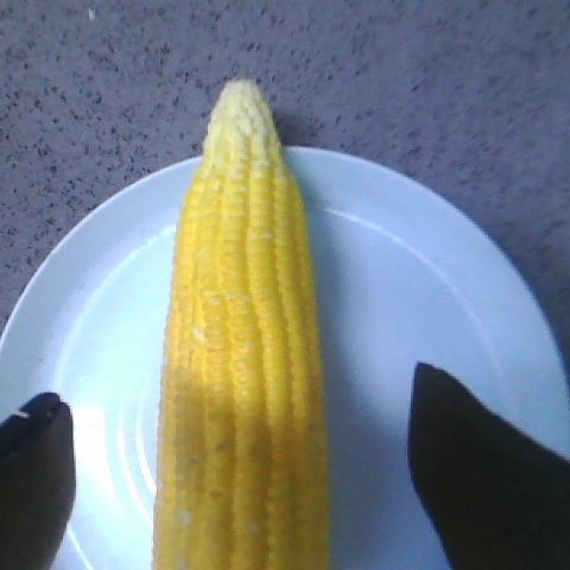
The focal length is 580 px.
Prompt: What is the remaining forward travel for the fingers to reach the plate at 416,273?
(A) 3 inches (B) 2 inches
Response: A

Prompt: How far do I need to slide sideways to line up with the plate at 416,273?
(A) left 2 inches (B) right 2 inches
Response: B

Prompt: Is the corn at 244,358 within a radius of 3 inches around the gripper fingertips?
(A) No (B) Yes
Response: B

